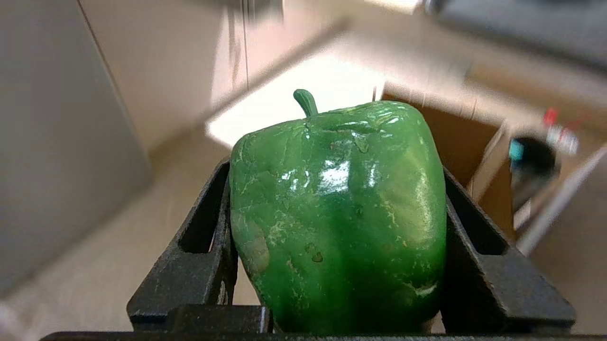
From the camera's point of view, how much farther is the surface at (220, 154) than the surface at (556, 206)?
363 millimeters
